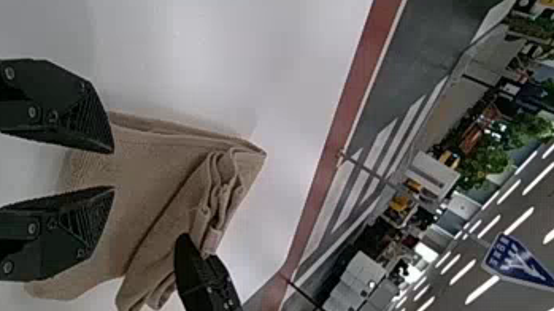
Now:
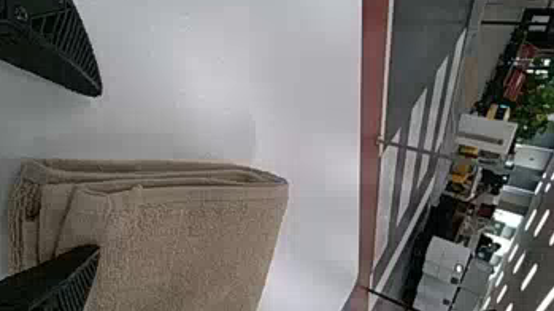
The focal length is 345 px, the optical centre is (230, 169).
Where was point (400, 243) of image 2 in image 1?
[330, 249]
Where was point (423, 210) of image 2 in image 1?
[358, 225]
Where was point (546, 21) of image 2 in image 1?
[515, 93]
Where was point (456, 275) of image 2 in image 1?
[367, 289]
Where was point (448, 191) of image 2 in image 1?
[385, 215]
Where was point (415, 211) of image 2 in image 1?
[351, 225]
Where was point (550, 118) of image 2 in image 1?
[487, 177]
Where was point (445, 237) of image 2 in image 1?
[369, 254]
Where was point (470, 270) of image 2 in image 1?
[380, 288]
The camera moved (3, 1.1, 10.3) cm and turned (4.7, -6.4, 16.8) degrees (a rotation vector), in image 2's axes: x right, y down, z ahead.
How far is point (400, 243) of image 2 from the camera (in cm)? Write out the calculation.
Match in image 1: (330, 249)
Lens distortion: small
Corrected for the turn = (330, 249) rotated by (-4.7, 6.4, -16.8) degrees = (400, 243)
Disparity in x = 400 − 400 = 0 px, too small to triangulate
Depth ≈ 577.6 cm
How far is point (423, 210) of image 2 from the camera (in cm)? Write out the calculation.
Match in image 1: (358, 225)
Lens distortion: small
Corrected for the turn = (358, 225) rotated by (-4.7, 6.4, -16.8) degrees = (421, 210)
Disparity in x = 421 − 423 = -2 px, too small to triangulate
Depth ≈ 664.9 cm
